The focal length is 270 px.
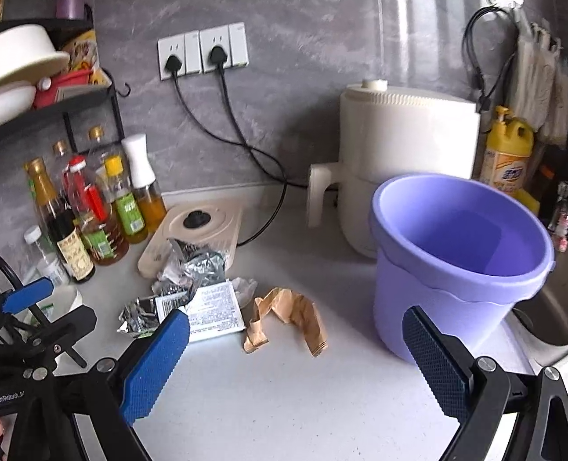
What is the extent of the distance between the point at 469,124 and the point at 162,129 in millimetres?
552

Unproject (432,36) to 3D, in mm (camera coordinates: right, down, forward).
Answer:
(298, -401, 383)

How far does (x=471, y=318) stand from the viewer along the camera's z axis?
0.564 ft

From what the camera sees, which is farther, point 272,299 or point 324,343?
point 272,299

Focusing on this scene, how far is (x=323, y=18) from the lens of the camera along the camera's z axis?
1.259 ft

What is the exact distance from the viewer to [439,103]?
266 millimetres

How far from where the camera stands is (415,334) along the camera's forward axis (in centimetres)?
9.1

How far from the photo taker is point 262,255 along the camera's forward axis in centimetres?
45.1

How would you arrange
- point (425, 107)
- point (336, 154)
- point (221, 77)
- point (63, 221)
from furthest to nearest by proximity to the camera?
point (336, 154)
point (221, 77)
point (63, 221)
point (425, 107)

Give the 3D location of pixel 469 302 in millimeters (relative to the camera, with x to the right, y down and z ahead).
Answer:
(134, 52, 157)

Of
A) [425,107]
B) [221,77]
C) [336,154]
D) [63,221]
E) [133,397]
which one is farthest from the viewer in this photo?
[336,154]

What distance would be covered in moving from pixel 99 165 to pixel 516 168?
91.7cm

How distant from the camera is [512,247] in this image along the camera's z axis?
0.227 m

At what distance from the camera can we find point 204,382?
265mm

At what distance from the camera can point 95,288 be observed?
39.9 centimetres

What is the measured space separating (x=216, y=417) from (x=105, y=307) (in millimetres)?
270

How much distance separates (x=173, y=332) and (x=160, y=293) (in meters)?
0.299

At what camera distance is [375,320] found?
29.9cm

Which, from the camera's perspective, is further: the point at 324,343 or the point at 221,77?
the point at 221,77

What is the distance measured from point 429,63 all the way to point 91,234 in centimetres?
74.7

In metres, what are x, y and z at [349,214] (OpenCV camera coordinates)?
(0.103, -0.026, 0.421)

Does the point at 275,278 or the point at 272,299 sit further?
the point at 275,278

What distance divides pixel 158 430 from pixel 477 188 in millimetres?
465
